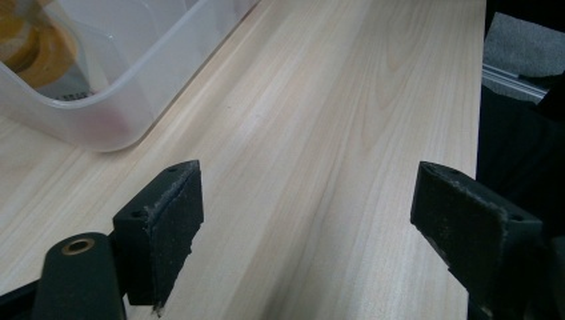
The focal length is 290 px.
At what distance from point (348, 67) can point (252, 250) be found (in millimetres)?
153

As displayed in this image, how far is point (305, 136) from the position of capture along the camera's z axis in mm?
185

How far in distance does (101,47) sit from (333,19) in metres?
0.19

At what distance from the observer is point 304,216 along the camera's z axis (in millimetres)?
157

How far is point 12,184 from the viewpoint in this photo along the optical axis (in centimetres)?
15.2

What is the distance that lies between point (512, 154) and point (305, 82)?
0.23 metres

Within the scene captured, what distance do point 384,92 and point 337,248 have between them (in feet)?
0.40

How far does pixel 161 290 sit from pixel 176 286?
0.253 feet

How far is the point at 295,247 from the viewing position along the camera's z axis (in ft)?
0.49

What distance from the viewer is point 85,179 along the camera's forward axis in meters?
0.16

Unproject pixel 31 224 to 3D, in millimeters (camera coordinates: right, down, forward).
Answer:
(-125, 32, 143)

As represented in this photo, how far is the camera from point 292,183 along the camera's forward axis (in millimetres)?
167

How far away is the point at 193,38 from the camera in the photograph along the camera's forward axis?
17.3cm

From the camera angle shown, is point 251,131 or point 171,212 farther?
point 251,131

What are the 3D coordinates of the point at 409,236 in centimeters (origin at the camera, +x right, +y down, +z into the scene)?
(6.9, 4.1, 15.6)

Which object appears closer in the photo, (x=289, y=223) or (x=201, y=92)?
(x=289, y=223)

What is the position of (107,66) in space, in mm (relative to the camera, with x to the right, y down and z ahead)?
(-81, -43, 132)

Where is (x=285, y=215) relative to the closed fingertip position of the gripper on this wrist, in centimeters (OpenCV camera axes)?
(-0.8, 2.2, 4.3)

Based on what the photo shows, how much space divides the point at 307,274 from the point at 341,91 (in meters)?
0.13

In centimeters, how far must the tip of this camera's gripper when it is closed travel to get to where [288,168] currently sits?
5.8

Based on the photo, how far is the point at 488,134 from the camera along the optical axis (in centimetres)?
29.2

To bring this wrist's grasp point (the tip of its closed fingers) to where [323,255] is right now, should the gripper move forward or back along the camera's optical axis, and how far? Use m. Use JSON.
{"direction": "forward", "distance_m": 0.034}

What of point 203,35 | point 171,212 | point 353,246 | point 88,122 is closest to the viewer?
point 171,212

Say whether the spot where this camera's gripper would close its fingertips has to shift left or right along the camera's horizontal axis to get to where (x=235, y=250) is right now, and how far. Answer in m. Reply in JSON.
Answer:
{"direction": "left", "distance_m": 0.033}

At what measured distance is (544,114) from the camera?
1.209 ft

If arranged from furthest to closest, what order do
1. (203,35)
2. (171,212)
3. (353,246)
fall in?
(203,35) > (353,246) > (171,212)

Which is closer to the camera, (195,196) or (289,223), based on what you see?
(195,196)
